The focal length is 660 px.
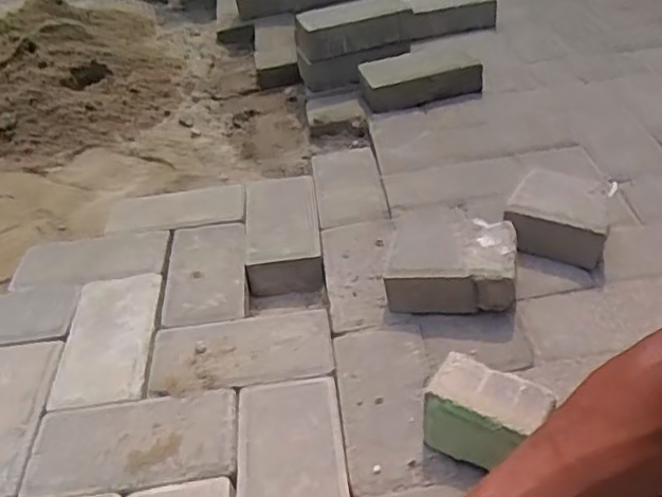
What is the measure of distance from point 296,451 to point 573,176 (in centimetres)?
52.4

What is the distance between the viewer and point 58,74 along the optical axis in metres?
1.33

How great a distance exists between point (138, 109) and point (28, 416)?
780 millimetres

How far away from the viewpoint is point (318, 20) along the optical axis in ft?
3.78

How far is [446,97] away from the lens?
1109 mm

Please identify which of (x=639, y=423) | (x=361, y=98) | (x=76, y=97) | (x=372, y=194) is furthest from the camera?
(x=76, y=97)

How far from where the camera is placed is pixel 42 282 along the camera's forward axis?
0.85 meters

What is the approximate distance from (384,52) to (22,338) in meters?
0.75

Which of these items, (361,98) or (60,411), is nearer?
(60,411)

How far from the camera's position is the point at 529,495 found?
1.325 feet

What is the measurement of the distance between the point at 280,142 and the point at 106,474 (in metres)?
0.71

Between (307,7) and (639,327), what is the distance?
779 mm

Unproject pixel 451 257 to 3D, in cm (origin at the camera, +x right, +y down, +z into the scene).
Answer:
(13.2, 1.0, 72.5)

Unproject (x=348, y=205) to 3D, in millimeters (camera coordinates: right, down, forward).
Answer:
(25, -60, 925)

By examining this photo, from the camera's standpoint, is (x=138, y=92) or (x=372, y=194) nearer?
(x=372, y=194)

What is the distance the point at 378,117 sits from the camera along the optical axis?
1.11 meters

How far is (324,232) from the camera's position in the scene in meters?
0.89

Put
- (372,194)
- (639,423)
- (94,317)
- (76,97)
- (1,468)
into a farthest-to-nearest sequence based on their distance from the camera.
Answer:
(76,97), (372,194), (94,317), (1,468), (639,423)

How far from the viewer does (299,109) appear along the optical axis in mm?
1264

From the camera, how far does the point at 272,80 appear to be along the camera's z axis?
1426 mm

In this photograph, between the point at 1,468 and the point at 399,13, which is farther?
the point at 399,13

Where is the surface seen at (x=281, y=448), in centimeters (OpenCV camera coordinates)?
(-4.7, 19.2, 62.9)

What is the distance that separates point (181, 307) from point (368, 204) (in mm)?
297
